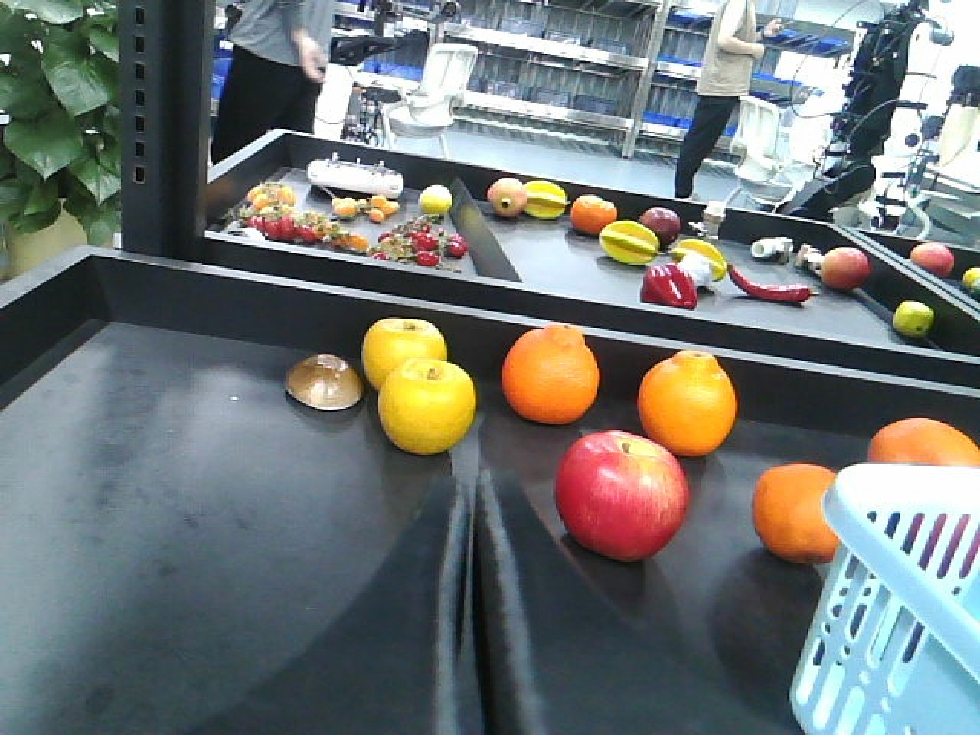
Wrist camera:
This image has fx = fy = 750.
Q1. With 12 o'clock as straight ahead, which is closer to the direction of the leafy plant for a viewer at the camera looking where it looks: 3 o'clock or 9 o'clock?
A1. 9 o'clock

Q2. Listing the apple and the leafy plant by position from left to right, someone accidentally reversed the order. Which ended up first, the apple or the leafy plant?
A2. the apple

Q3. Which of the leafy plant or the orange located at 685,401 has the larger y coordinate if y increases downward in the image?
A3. the orange

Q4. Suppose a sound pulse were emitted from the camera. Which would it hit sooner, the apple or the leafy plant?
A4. the apple

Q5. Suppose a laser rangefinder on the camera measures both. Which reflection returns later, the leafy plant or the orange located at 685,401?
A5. the leafy plant

